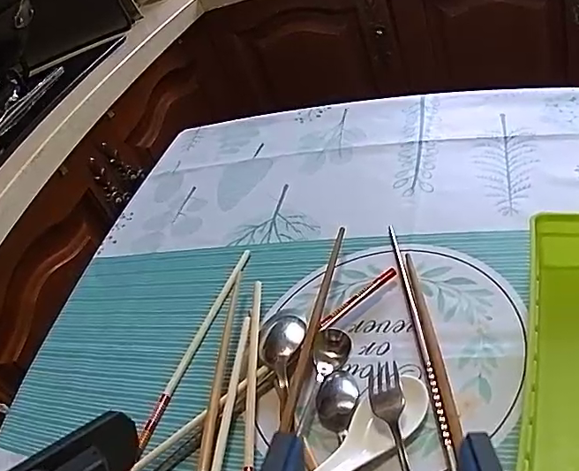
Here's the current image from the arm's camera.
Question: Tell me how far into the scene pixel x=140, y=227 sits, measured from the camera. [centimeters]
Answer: 58.3 cm

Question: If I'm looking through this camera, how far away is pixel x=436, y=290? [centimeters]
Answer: 37.9 cm

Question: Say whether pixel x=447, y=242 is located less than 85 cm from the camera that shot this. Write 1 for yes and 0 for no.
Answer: 1

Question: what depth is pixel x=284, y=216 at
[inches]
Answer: 19.9 in

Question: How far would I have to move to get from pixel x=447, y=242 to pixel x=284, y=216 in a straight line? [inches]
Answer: 6.3 in

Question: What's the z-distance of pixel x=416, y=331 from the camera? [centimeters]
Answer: 35.5 cm

